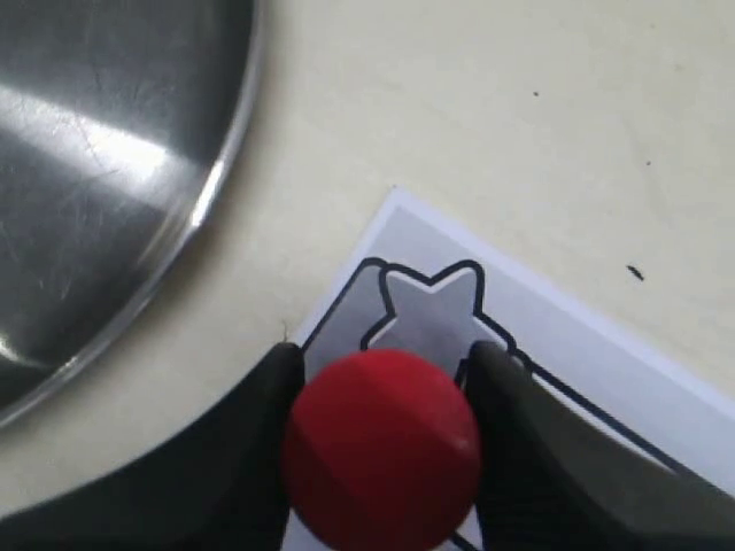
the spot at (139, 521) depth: 0.055 metres
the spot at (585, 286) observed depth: 0.149 metres
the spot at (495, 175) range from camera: 0.156 metres
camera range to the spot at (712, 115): 0.153 metres
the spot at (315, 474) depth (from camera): 0.092 metres
